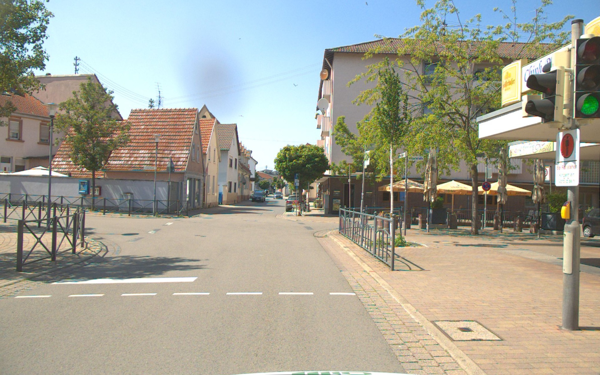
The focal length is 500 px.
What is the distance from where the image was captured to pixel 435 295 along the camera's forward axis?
7282 mm

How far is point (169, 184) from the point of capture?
106ft

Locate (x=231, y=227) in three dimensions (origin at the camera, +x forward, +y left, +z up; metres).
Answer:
(21.48, 3.14, -1.77)

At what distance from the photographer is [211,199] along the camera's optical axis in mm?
46673

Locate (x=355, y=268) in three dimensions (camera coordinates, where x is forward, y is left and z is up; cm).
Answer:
(1021, -102, -162)

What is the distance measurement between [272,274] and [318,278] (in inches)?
39.3

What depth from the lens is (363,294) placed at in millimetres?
7434

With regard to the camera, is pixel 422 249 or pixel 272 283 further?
pixel 422 249

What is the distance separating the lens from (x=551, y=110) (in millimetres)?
5393

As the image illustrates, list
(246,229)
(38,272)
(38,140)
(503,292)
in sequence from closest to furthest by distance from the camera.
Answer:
(503,292), (38,272), (246,229), (38,140)

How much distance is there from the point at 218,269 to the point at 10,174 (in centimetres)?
3230

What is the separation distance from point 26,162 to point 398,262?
4280 cm

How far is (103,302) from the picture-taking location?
22.4 ft

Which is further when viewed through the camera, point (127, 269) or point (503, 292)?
point (127, 269)

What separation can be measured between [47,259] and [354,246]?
7592 mm

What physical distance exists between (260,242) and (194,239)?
2.53m

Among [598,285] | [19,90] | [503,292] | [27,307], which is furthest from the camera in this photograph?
[19,90]

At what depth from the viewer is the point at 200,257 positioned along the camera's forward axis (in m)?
12.0

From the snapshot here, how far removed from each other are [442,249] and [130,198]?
959 inches

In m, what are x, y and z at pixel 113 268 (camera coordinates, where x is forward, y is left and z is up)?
(10.44, 3.96, -1.65)

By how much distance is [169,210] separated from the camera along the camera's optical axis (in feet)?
106

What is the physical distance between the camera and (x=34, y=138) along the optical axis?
44.7 m
